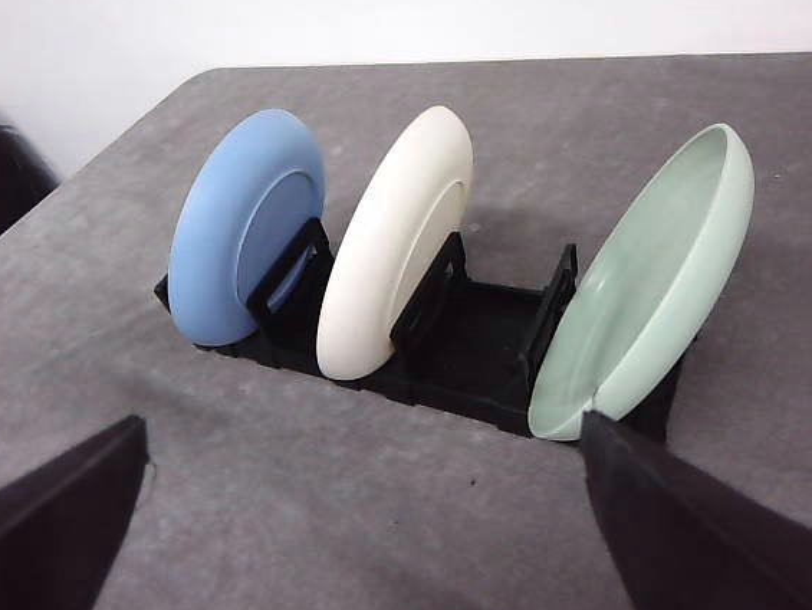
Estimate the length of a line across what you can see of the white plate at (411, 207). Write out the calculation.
True size ≈ 18.0 cm
Edges: (325, 373), (459, 120)
Size in the image = √((459 − 325)² + (373 − 120)²) = 286 px
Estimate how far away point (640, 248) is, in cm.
43.2
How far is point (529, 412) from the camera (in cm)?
40.6
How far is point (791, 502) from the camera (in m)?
0.352
